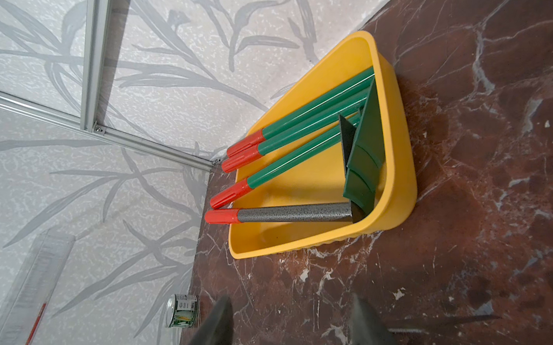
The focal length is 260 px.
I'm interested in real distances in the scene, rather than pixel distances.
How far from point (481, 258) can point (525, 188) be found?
0.066 m

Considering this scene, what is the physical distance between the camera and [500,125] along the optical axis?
232 millimetres

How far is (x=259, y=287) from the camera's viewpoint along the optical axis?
502mm

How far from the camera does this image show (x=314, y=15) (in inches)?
18.74

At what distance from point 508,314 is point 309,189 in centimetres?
28.3

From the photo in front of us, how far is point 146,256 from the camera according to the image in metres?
0.831

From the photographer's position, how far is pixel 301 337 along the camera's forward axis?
38.0cm

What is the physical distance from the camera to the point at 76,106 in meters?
0.765

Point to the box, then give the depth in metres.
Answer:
(288,245), 0.336 metres

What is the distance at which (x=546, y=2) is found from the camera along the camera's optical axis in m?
0.221

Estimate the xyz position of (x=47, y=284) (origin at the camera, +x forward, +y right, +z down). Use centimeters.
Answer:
(69.1, -56.4, 25.6)

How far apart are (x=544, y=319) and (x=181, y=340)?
807mm

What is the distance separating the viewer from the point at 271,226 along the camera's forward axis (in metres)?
0.512

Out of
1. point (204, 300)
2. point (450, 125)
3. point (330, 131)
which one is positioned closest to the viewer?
point (450, 125)

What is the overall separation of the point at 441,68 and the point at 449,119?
64 millimetres

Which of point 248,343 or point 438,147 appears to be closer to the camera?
point 438,147

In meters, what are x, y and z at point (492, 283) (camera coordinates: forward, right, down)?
(0.213, 0.179, 0.086)

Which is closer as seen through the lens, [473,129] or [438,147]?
[473,129]
